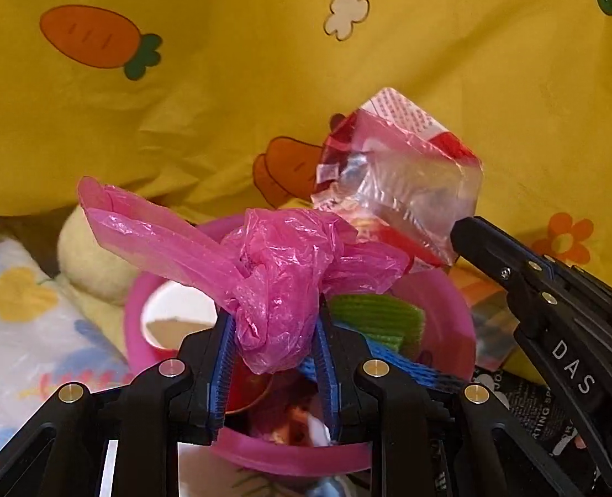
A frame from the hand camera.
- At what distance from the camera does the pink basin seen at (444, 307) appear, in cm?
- 24.6 cm.
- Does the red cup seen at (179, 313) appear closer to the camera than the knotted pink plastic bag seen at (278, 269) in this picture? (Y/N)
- N.
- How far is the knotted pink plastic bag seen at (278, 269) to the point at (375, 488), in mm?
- 68 mm.
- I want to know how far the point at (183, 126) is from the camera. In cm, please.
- 44.1 cm.
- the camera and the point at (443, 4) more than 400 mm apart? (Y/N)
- N.
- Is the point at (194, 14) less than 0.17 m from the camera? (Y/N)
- N.
